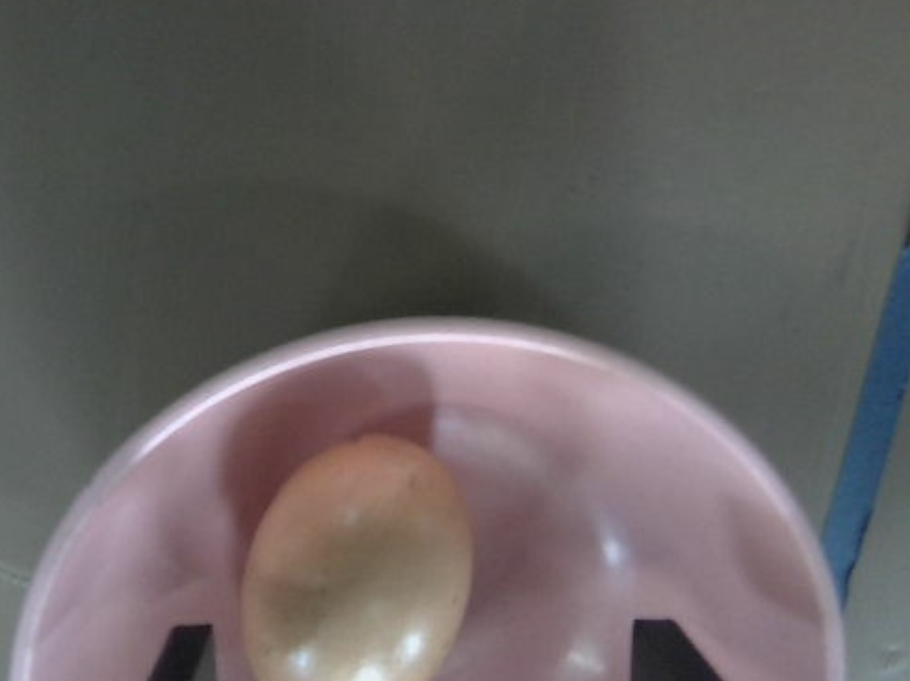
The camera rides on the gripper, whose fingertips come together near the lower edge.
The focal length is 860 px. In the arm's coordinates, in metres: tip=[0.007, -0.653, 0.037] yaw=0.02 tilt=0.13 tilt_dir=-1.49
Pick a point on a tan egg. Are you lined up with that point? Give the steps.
Tan egg: pixel (357, 578)
Where the gripper would land: (418, 658)
Offset right in the picture ≈ -0.012 m
Offset up in the picture ≈ 0.018 m
Picture right, in the arm's axes = (cos(yaw), sin(yaw)) = (cos(0.02), sin(0.02)) = (1.000, 0.020)
Picture up, in the arm's axes = (-sin(yaw), cos(yaw)) = (-0.020, 1.000)
Move = offset right × picture right + offset up × picture up = -0.012 × (1.000, 0.020) + 0.018 × (-0.020, 1.000) = (-0.012, 0.018) m
Goal = tip + move = (0.007, -0.653) + (-0.012, 0.018) = (-0.005, -0.635) m
Distance to move = √((-0.012)² + 0.018²) = 0.022 m
Lined up (within 0.02 m)? 0.022 ≥ 0.02, so no
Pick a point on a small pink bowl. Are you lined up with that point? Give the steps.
Small pink bowl: pixel (647, 498)
Where the gripper would land: (418, 658)
Offset right in the picture ≈ 0.043 m
Offset up in the picture ≈ 0.029 m
Picture right, in the arm's axes = (cos(yaw), sin(yaw)) = (cos(0.02), sin(0.02)) = (1.000, 0.020)
Picture up, in the arm's axes = (-sin(yaw), cos(yaw)) = (-0.020, 1.000)
Move = offset right × picture right + offset up × picture up = 0.043 × (1.000, 0.020) + 0.029 × (-0.020, 1.000) = (0.042, 0.030) m
Goal = tip + move = (0.007, -0.653) + (0.042, 0.030) = (0.049, -0.623) m
Distance to move = √(0.042² + 0.030²) = 0.052 m
Lined up (within 0.02 m)? 0.052 ≥ 0.02, so no
